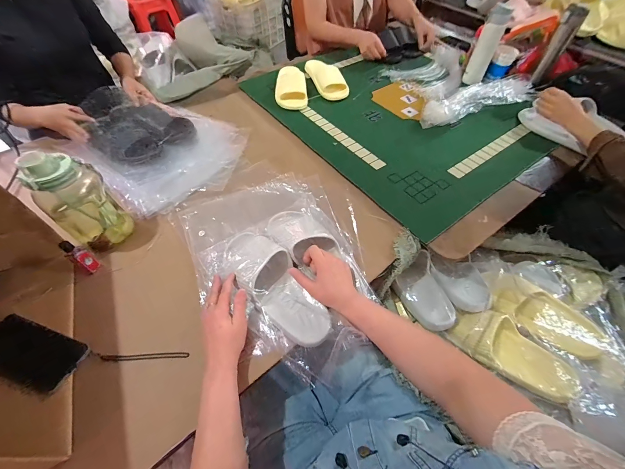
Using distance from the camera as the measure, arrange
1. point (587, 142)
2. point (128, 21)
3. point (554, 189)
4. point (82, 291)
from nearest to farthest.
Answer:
point (82, 291) → point (587, 142) → point (554, 189) → point (128, 21)

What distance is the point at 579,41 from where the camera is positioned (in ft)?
3.26

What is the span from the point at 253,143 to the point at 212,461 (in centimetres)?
72.0

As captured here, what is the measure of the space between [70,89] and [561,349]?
4.991 ft

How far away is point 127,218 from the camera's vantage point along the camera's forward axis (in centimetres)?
62.3

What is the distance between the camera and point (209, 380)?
1.388 feet

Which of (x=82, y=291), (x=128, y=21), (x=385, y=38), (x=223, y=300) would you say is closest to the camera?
(x=223, y=300)

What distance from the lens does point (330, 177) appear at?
726mm

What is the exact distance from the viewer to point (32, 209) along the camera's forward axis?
0.52 metres

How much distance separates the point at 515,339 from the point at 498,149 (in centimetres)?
52.5

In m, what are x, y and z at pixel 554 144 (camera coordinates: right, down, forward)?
(0.697, -0.258, 0.802)

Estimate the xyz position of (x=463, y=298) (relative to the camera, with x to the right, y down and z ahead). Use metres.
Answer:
(0.325, 0.137, 0.601)

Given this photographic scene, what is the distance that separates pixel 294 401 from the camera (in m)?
0.54

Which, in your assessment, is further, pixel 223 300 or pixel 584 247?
pixel 584 247

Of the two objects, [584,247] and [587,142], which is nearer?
[587,142]

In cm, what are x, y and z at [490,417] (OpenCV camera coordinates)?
(22.7, 23.2, 35.4)

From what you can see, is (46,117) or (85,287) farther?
(46,117)

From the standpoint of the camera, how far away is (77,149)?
2.508 ft

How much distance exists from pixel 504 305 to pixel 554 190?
509mm

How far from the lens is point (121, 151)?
733mm

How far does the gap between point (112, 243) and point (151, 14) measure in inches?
95.58

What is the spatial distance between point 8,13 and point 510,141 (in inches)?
56.71

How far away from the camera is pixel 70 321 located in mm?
506
